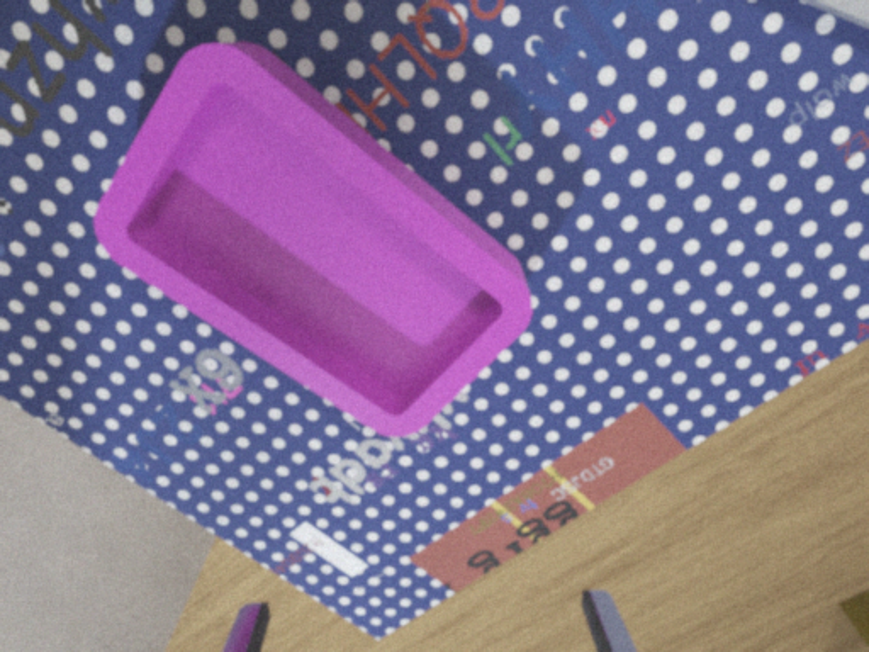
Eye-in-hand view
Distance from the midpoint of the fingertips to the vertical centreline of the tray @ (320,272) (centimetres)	6
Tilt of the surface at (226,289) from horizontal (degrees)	88
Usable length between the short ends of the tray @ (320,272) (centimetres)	10
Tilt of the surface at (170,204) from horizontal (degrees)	0
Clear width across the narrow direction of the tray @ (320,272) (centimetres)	5
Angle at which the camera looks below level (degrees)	63
